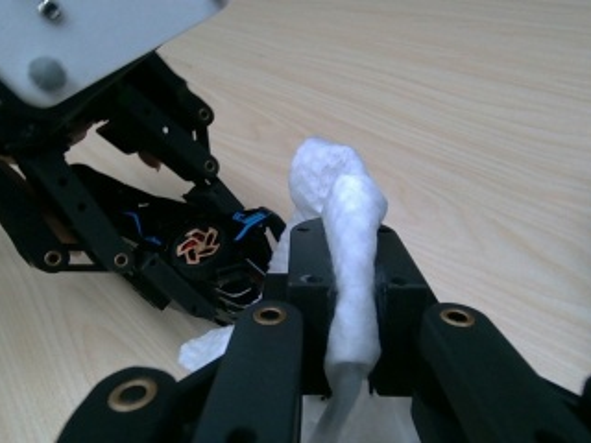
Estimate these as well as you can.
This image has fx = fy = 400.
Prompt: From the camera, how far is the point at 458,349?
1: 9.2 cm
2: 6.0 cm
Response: 2

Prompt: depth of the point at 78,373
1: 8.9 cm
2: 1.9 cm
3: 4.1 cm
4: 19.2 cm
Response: 4

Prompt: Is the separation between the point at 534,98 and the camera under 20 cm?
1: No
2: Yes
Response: 1

